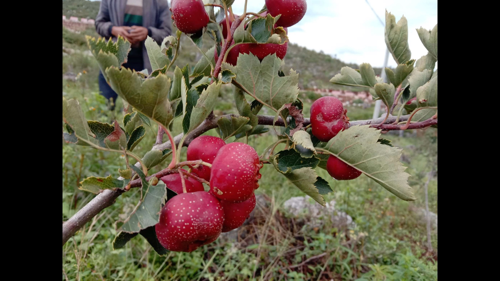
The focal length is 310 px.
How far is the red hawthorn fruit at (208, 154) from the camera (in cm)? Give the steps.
Edge pixels: (216, 136), (198, 176)
Physical size ≈ 2.3 cm
Size in the image = √((216 − 198)² + (176 − 136)²) = 44 px
Depth = focal length × physical size ÷ size in the image = 310 × 2.3 ÷ 44 = 16.2 cm
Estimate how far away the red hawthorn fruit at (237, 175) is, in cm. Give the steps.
Edge pixels: (234, 142), (234, 202)
Physical size ≈ 2.6 cm
Size in the image = 202 − 142 = 60 px
Depth = focal length × physical size ÷ size in the image = 310 × 2.6 ÷ 60 = 13.4 cm
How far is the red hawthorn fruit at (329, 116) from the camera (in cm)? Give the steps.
Edge pixels: (327, 96), (327, 142)
Physical size ≈ 2.6 cm
Size in the image = 142 − 96 = 46 px
Depth = focal length × physical size ÷ size in the image = 310 × 2.6 ÷ 46 = 17.5 cm
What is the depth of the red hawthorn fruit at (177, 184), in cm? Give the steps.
Edge pixels: (160, 178), (204, 190)
Physical size ≈ 2.3 cm
Size in the image = √((204 − 160)² + (190 − 178)²) = 46 px
Depth = focal length × physical size ÷ size in the image = 310 × 2.3 ÷ 46 = 15.5 cm
